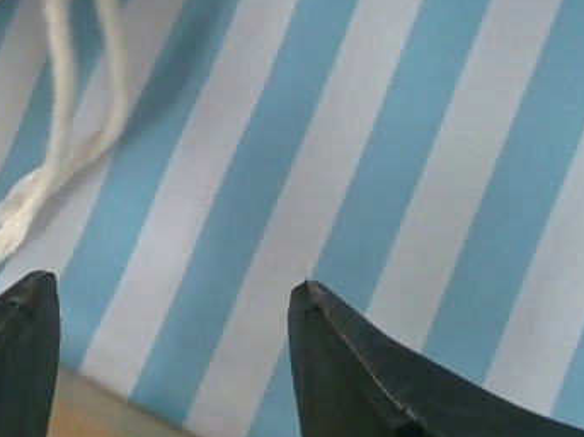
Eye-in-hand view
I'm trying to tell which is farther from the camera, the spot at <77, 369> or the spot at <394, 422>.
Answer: The spot at <77, 369>
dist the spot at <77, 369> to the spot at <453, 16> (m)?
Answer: ~0.168 metres
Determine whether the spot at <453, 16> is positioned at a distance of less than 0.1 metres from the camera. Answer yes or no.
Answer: No
